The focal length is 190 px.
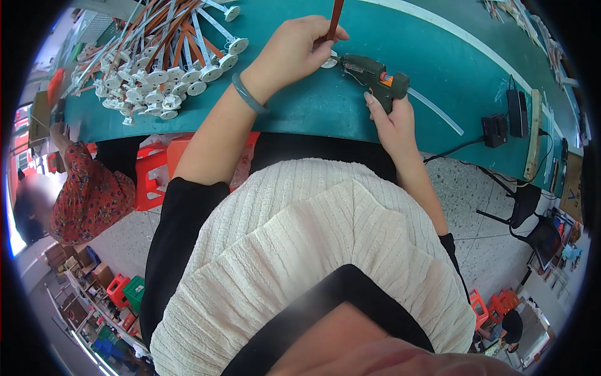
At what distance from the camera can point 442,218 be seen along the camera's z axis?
11.24 inches

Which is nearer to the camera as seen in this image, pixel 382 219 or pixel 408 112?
pixel 382 219

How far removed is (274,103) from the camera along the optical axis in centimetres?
31.4

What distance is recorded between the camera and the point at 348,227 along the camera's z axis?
7.31 inches

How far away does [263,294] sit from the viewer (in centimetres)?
13.4

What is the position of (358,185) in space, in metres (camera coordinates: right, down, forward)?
(0.065, -0.003, 0.213)

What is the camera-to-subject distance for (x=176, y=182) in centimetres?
23.3

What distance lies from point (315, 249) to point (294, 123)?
9.20 inches

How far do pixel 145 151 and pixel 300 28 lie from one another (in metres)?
1.344

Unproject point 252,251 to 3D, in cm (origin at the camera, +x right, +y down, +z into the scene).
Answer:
(-4.2, 5.5, 15.6)

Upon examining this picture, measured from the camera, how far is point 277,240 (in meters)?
0.165

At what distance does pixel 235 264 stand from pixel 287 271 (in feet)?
0.147

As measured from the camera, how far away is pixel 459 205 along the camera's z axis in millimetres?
1027

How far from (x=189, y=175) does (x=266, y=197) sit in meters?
0.132

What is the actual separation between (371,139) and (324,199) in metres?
0.194

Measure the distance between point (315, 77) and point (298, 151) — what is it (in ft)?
0.615

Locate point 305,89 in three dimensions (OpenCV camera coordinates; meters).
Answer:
(0.007, -0.171, 0.303)

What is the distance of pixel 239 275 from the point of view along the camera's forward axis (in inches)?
5.52

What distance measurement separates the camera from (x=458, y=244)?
1.074 m
